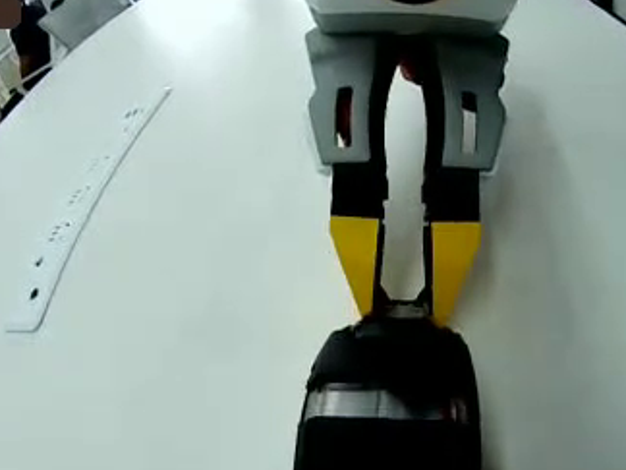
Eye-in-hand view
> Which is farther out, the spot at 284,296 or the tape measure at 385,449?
The spot at 284,296 is the more distant one.
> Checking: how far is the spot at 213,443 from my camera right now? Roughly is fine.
It's 168 mm away.
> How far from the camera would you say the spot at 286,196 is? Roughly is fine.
261 mm.
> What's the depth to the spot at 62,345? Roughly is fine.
234 mm.
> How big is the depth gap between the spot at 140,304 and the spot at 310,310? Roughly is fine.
Roughly 34 mm.
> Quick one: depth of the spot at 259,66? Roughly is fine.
It's 415 mm away.
